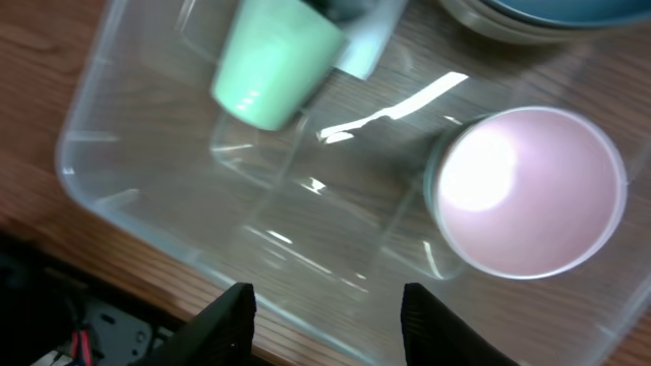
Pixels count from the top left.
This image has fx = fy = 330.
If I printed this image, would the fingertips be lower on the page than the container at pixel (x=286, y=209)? yes
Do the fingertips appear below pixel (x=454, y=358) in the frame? no
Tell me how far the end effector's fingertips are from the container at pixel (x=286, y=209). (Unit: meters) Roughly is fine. 0.21
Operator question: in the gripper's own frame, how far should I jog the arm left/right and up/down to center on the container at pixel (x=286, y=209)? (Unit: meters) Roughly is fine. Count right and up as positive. -0.03, -0.08
